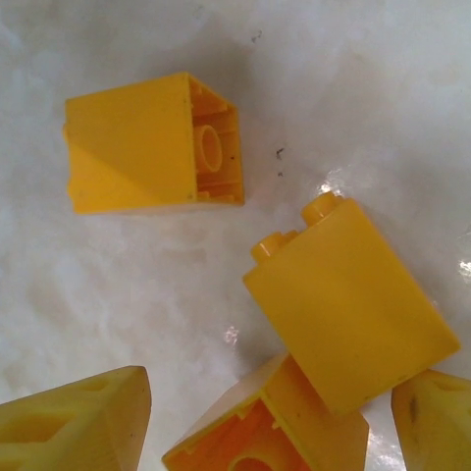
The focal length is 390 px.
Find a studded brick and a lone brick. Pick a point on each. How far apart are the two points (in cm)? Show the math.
Studded brick: pixel (347, 299), depth ≈ 8.3 cm
Lone brick: pixel (156, 142), depth ≈ 9.6 cm
Difference across the image ≈ 5.8 cm
Depth difference = 9.6 - 8.3 = 1.3 cm
Straight-line distance = √(difference across the image² + depth difference²) = √(5.8² + 1.3²) = 5.9 cm
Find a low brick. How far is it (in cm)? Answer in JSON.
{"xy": [269, 437], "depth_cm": 9.3}
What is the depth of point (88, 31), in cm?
13.9
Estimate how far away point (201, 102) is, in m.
0.104
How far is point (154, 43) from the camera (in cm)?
13.0
